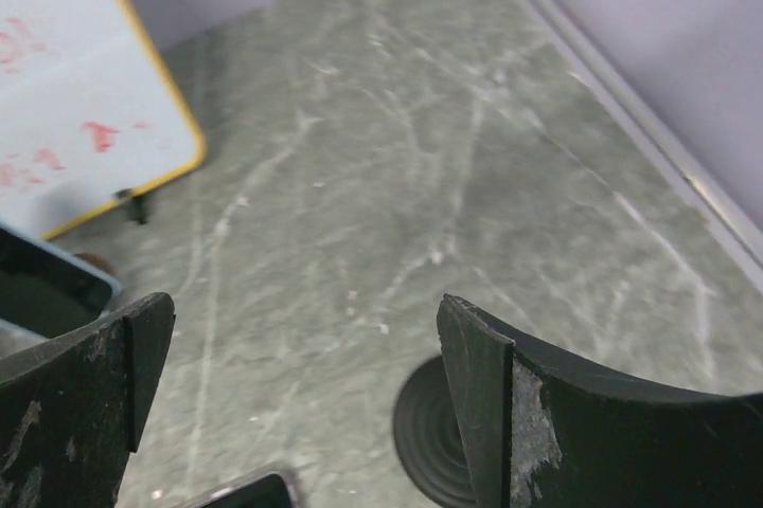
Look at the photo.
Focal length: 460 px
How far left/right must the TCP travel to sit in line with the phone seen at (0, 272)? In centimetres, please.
Left by 26 centimetres
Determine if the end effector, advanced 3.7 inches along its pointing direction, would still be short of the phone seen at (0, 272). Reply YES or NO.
YES
